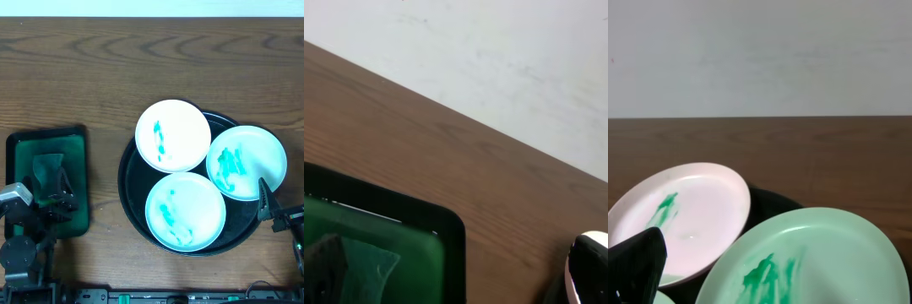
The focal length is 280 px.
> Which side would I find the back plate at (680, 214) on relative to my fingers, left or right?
left
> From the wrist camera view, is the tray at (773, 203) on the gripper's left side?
yes
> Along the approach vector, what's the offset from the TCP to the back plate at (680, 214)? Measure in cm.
around 21.3 cm
